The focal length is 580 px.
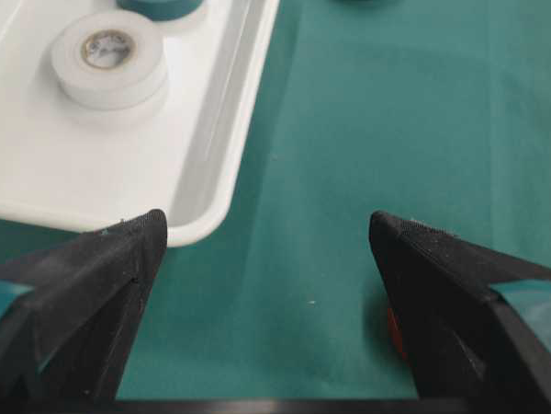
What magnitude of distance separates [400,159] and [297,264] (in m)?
0.10

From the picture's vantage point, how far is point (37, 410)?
8.9 centimetres

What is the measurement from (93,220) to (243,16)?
21.7 cm

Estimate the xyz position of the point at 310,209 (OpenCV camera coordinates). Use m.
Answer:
(0.022, 0.001, 0.368)

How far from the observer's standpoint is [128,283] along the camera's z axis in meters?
0.14

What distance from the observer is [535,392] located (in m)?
0.09

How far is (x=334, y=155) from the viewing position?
0.39 m

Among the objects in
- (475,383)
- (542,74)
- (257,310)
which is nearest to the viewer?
(475,383)

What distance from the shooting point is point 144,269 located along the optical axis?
14.6 cm

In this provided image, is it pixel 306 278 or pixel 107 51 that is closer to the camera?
pixel 306 278

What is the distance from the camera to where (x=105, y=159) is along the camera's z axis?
0.38 metres

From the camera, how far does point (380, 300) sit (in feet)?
1.12

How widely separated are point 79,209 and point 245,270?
111mm

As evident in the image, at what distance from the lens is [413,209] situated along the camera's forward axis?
372 mm

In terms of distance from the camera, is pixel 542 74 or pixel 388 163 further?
pixel 542 74

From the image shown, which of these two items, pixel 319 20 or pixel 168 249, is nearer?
pixel 168 249

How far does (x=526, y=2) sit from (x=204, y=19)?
0.26 m

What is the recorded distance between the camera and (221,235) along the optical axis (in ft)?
1.17

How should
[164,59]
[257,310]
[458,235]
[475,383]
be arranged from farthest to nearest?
[164,59]
[458,235]
[257,310]
[475,383]

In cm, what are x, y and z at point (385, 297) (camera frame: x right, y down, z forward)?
(6.4, 5.3, 34.2)

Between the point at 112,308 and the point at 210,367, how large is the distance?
191 millimetres

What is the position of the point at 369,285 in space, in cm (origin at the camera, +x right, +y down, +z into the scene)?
(5.5, 4.6, 34.5)
